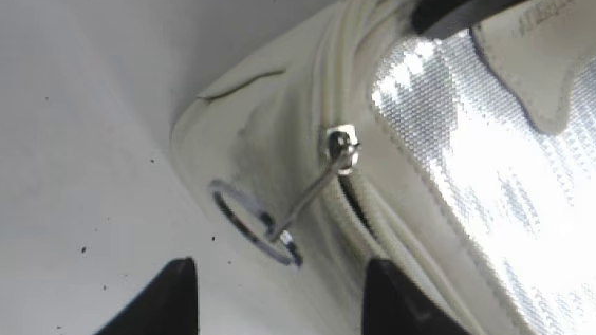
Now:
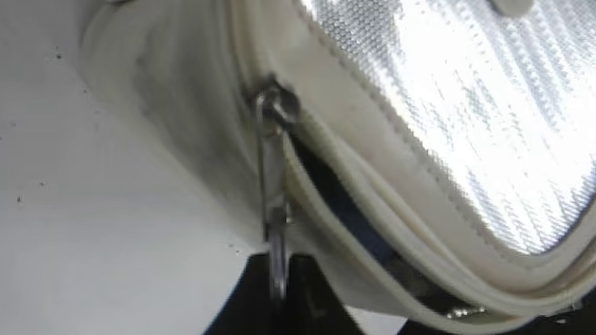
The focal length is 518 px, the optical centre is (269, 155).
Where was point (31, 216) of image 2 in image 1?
[115, 301]
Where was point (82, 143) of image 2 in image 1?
[164, 235]
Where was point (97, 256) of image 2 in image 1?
out of view
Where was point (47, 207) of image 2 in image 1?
[129, 293]
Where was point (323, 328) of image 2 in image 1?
on the gripper
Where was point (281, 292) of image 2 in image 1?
on the gripper
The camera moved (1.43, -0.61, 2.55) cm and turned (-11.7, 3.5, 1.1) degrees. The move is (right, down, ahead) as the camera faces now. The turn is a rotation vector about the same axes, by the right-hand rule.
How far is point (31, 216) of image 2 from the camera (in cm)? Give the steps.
Same point in image 1: (115, 301)
Lens distortion: small
Without the rotation = (115, 301) rotated by (11.7, -3.5, -1.1) degrees = (88, 196)
Parallax in x = 88 − 31 = 57 px
Pixels from centre = 88 − 269 = -181 px
Depth = (focal length × move right − pixels from centre × move ahead) / parallax = (518 × 1.43 − (-181) × 2.55) / 57 = (740.74 − (-461.55)) / 57 = 1202.29 / 57 = 21.1 cm
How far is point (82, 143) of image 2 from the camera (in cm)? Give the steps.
Same point in image 1: (164, 235)
Lens distortion: small
Without the rotation = (164, 235) rotated by (11.7, -3.5, -1.1) degrees = (132, 131)
Parallax in x = 132 − 82 = 50 px
Pixels from centre = 132 − 269 = -137 px
Depth = (focal length × move right − pixels from centre × move ahead) / parallax = (518 × 1.43 − (-137) × 2.55) / 50 = (740.74 − (-349.35)) / 50 = 1090.09 / 50 = 21.8 cm
